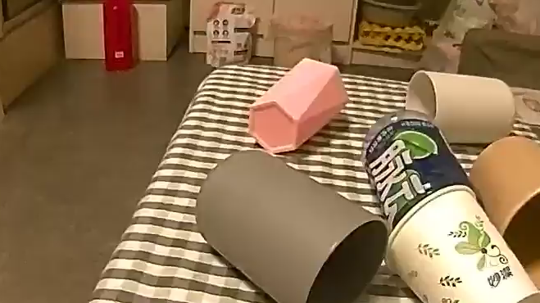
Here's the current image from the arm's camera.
To reach the pink faceted cup at (298, 106), the blue printed cup at (409, 160) would have to move horizontally in the image, toward the left.
The vertical direction in the picture that takes the white cup at (462, 106) to the blue printed cup at (409, 160) is down.
Compared with the white cup at (462, 106), the grey cup at (290, 246) is, in distance from the camera, closer.
In this photo, the way the grey cup at (290, 246) must go, left or right, to reach the white cup at (462, 106) is right.
The way the grey cup at (290, 246) must go, vertically in the frame, to land at the blue printed cup at (409, 160) is up.
Pushing the grey cup at (290, 246) to the pink faceted cup at (298, 106) moves it, in depth from the camera, farther
In this shot, the vertical image direction of the pink faceted cup at (298, 106) with respect to the blue printed cup at (409, 160) is up.
